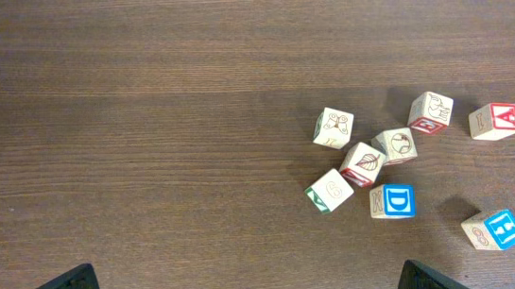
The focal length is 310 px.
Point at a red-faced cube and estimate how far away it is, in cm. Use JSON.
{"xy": [432, 105], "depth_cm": 31.6}
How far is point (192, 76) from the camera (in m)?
0.346
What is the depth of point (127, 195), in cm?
31.1
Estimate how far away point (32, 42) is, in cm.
34.8
